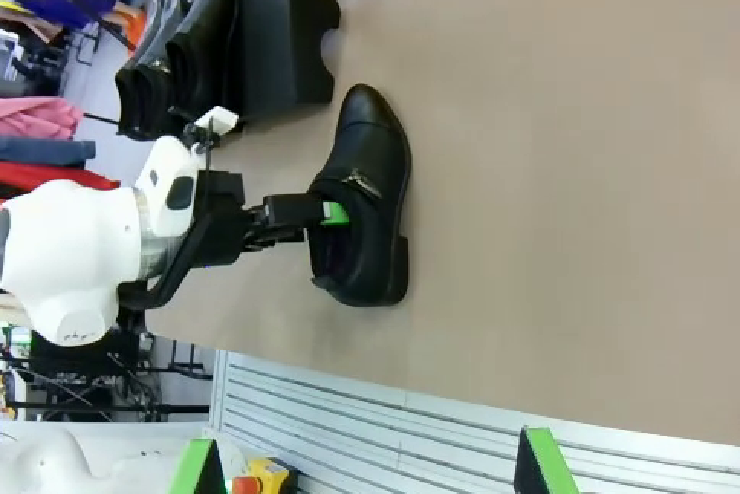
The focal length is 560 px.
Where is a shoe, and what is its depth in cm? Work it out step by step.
Location: (358, 260)
Edge pixels: (318, 194), (403, 196)
Size in pixels = √((403 - 318)² + (196 - 194)²) = 85 px
Physical size ≈ 9.1 cm
Depth = focal length · physical size / size in pixels = 560 · 9.1 / 85 = 60.0 cm
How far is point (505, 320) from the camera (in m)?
0.515
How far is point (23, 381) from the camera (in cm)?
269.9
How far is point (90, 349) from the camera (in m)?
2.914
